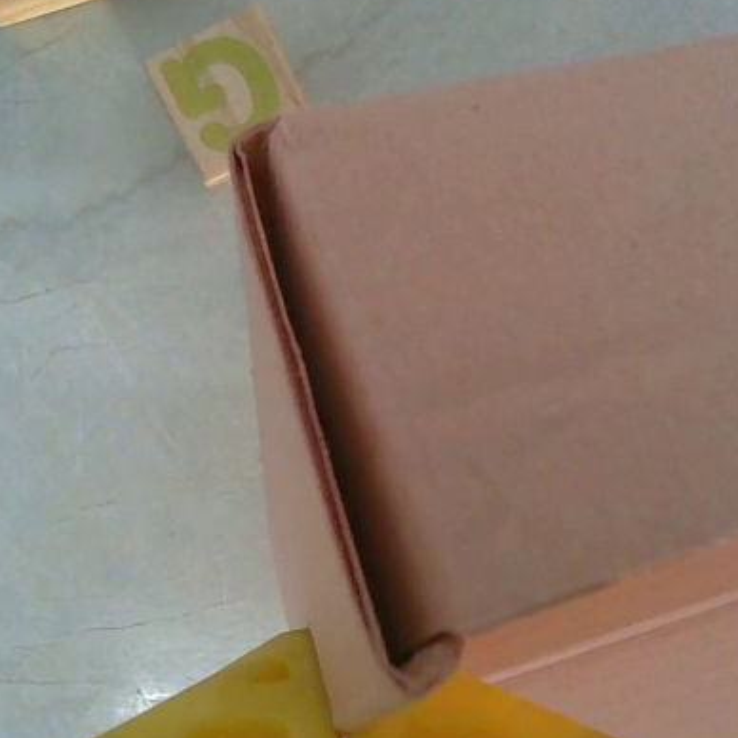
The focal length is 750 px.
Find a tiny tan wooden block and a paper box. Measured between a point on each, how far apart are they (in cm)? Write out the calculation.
Tiny tan wooden block: pixel (225, 82), depth: about 16.8 cm
Paper box: pixel (478, 388), depth: about 7.2 cm
Difference in the image plane: about 8.0 cm
Depth difference = 16.8 - 7.2 = 9.6 cm
Total distance = sqrt(difference in the image plane^2 + depth difference^2) = sqrt(8.0^2 + 9.6^2) = 12.5 cm
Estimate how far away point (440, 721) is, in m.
0.07
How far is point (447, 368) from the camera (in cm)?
7.3
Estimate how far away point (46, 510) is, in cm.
19.4
